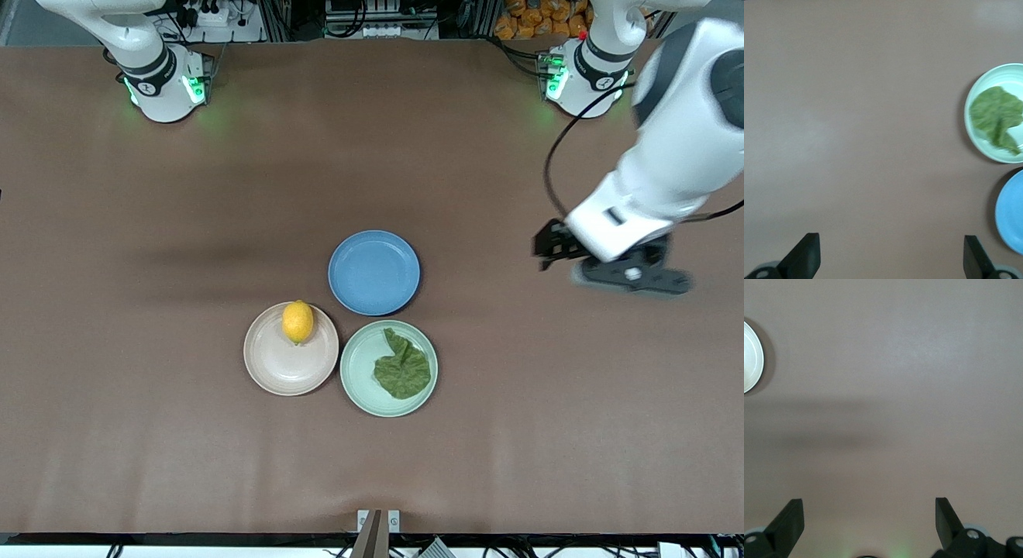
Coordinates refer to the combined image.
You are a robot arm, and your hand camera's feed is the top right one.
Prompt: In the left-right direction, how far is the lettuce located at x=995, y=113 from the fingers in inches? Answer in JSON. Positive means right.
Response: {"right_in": 7.4}

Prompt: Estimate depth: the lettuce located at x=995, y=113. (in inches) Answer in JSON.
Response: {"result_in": 19.6}

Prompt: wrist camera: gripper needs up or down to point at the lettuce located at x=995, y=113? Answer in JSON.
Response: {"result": "up"}

